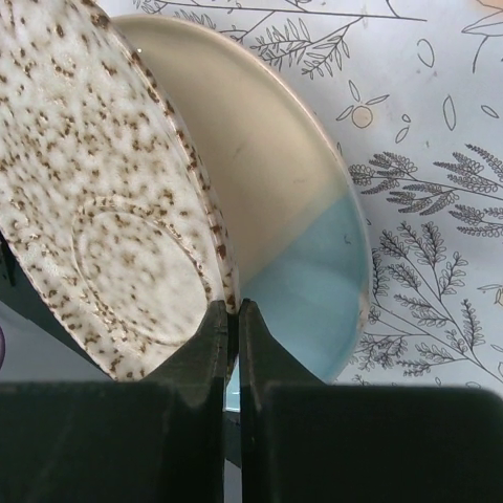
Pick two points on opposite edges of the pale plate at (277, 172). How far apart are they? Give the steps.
Actual size ~ 14.2 cm
Edge pixels: (197, 25), (350, 351)
Size in pixels = sqrt((350 - 197)**2 + (351 - 25)**2) = 360 px
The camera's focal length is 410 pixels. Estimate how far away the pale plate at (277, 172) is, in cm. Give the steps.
Distance from the camera = focal length * actual size / size in pixels = 410 * 14.2 / 360 = 16.2 cm
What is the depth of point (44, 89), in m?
0.13
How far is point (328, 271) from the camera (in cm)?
17.2
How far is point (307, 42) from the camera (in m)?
0.18
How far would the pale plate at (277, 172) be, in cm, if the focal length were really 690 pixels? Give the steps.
Distance from the camera = focal length * actual size / size in pixels = 690 * 14.2 / 360 = 27.2 cm
